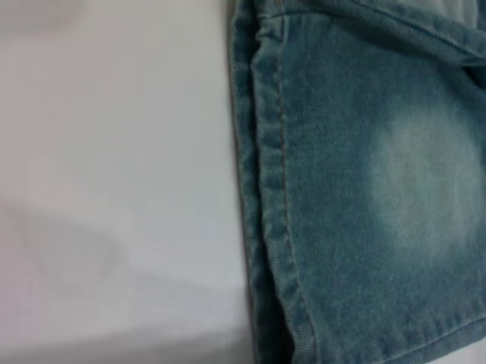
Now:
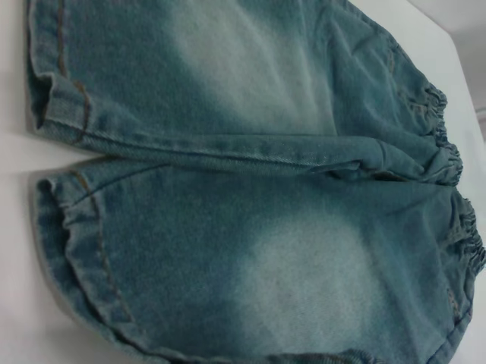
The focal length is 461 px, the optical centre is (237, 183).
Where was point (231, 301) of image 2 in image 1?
[367, 164]
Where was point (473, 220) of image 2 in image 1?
out of view
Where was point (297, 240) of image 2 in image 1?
[427, 133]
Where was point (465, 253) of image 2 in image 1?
out of view
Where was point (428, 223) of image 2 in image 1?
out of view
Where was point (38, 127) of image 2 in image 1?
out of view
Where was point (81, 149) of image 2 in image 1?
out of view
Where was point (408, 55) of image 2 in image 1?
out of view
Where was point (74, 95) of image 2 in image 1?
out of view
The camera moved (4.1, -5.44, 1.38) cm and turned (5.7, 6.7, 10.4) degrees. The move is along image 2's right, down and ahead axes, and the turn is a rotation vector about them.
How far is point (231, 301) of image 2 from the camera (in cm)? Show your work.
Match in image 1: (367, 164)
Lens distortion: small
Corrected for the turn = (367, 164) rotated by (-5.7, -6.7, -10.4) degrees = (309, 192)
Disparity in y = 192 − 301 = -109 px
Pixels from centre = 192 − 183 = 9 px
Depth = (focal length × move down − pixels from centre × move ahead) ÷ disparity = (461 × (-5.44) − 9 × 1.38) ÷ (-109) = (-2507.84 − 12.42) ÷ (-109) = -2520.26 ÷ (-109) = 23.1 cm
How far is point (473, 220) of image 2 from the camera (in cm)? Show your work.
Match in image 1: out of view, so can't triangulate
Depth ≈ 54.1 cm
